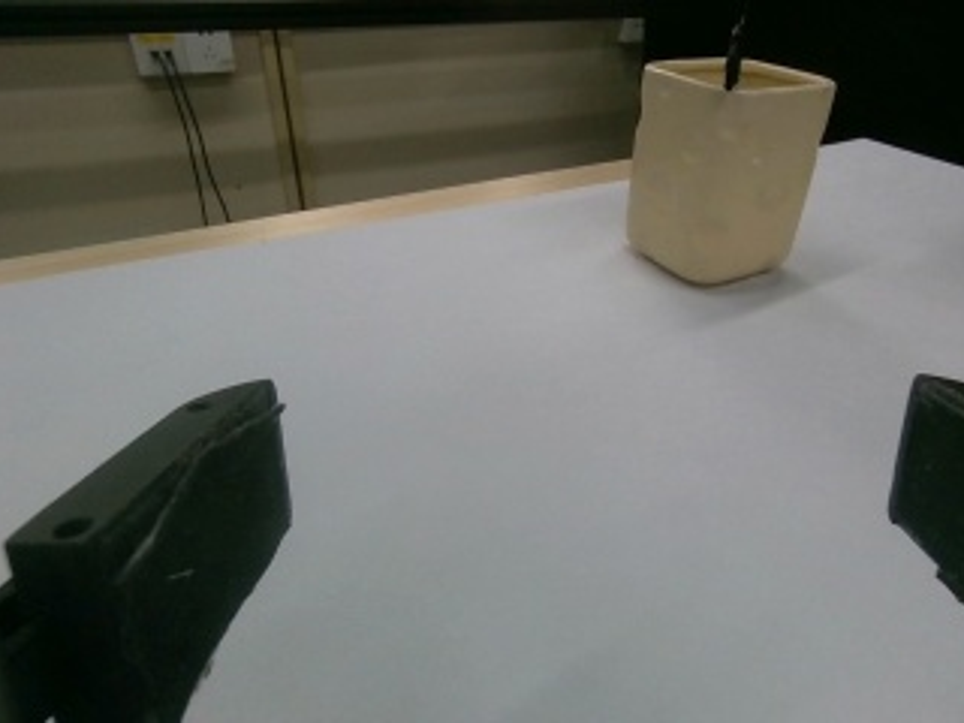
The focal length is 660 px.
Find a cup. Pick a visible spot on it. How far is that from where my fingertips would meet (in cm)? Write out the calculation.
Where the fingertips would meet: pixel (580, 405), depth ≈ 11.4 cm
Cup: pixel (724, 143), depth ≈ 32.4 cm
Ahead = object depth − fingertip depth = 32.4 − 11.4 = 21.0 cm
Right of the fingertips ≈ 9.0 cm
Down from the fingertips ≈ -11.6 cm
Distance = √(ahead² + right² + down²) = √(21.0² + 9.0² + (-11.6)²) = 25.6 cm
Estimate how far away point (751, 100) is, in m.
0.314
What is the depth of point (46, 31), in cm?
83.7
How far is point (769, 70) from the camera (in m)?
0.375
